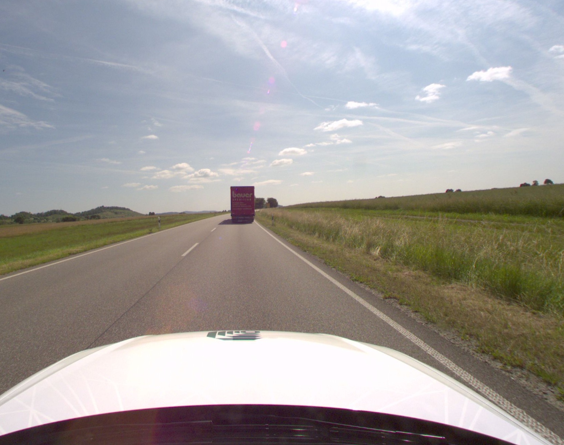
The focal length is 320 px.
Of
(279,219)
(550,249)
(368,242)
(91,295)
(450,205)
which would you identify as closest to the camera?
(91,295)

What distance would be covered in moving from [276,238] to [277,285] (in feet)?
34.2

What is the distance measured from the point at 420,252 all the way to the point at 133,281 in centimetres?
679

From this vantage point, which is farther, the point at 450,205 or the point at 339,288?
the point at 450,205

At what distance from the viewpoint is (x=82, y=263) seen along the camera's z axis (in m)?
9.08

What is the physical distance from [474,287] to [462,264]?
92cm

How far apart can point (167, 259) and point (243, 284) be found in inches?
164

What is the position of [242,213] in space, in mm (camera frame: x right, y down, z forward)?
(-4289, -900, 33732)

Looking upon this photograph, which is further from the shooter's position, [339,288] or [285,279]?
[285,279]

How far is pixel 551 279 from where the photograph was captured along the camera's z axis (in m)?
5.87

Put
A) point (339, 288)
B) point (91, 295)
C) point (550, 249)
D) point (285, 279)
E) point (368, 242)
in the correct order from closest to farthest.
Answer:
1. point (91, 295)
2. point (339, 288)
3. point (285, 279)
4. point (550, 249)
5. point (368, 242)

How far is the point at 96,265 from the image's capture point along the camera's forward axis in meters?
8.57

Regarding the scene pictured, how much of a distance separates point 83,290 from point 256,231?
16509 mm

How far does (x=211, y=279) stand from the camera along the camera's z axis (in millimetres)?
6929

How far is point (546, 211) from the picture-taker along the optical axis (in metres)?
16.3

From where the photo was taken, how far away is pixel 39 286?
6.08 m

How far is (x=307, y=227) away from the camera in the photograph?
20828 mm

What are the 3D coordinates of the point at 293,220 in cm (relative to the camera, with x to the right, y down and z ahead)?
(74, -13, 2624)

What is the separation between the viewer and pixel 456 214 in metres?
20.5

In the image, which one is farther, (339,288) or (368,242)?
(368,242)

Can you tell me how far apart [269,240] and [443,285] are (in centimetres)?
961

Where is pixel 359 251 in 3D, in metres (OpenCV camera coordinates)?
(2.52, 0.94, 11.71)

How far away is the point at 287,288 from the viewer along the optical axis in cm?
633
